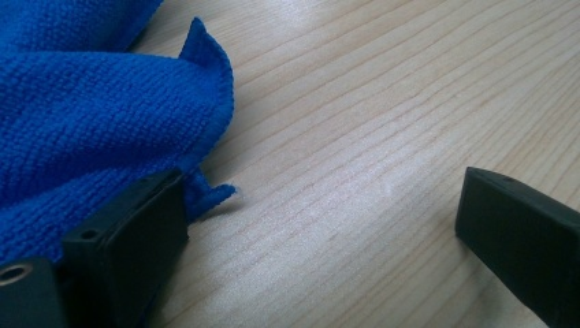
Query: Do you think pixel [422, 88] or the blue cloth at [88, 115] is closer to the camera?
Result: the blue cloth at [88, 115]
Query: Next, the distance between pixel [19, 107] and pixel [389, 49]. Report lengths in m.
Result: 0.136 metres
Query: Quick one: pixel [389, 49] nearer the lens than pixel [28, 44]?
Result: no
Query: Could you estimate how far pixel [246, 289] is from the camera? Report lengths in m.
Result: 0.091 metres
Query: I'd like to know the distance between the blue cloth at [88, 115] and pixel [246, 289]. Report lengths in m.
Result: 0.067 metres
Query: How far away from the viewer does pixel [375, 265] sit? Report lengths in m.
Result: 0.094 metres
Query: does pixel [77, 160] exceed 0.034 metres in distance from the camera
Result: yes
Query: Depth to pixel [19, 107], please. Report lengths in m.
Result: 0.077 metres
